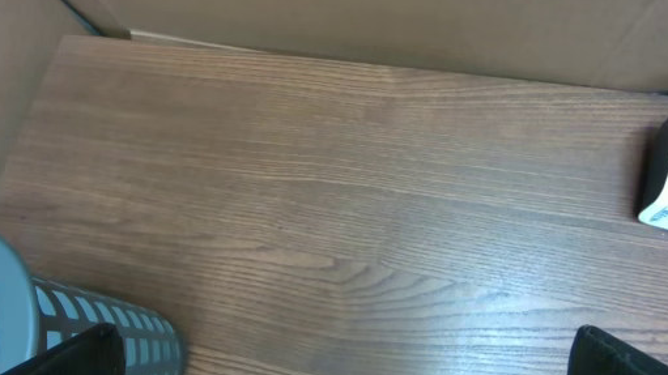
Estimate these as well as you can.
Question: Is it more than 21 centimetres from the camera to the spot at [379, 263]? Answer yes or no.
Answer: Yes.

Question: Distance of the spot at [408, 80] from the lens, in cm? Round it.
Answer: Approximately 54 centimetres.

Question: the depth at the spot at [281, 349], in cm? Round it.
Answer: The depth is 45 centimetres.

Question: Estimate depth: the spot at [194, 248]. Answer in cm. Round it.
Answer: I'd estimate 51 centimetres.

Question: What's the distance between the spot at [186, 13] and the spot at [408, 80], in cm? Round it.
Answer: They're about 32 centimetres apart.

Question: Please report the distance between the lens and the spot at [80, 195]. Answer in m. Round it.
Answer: Maybe 0.55 metres.

